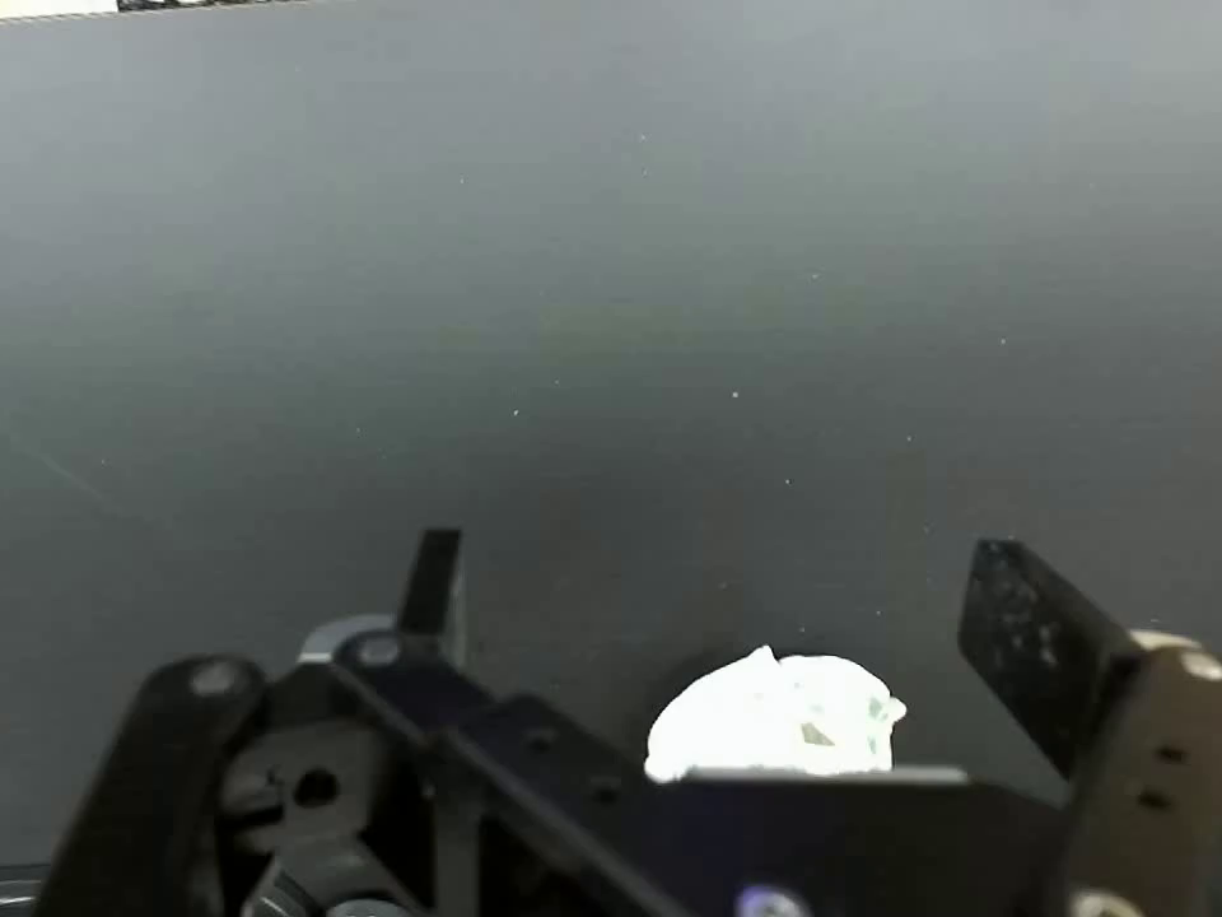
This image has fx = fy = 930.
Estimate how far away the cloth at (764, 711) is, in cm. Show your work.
Physical span ≈ 13.2 cm
Opposite edges: (659, 716), (905, 706)
Span in the image = √((905 - 659)² + (716 - 706)²) = 246 px
Depth = focal length · physical span / span in the image = 930 · 13.2 / 246 = 49.9 cm
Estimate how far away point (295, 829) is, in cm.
11.4
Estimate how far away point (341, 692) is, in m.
0.11
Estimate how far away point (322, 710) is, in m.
0.11
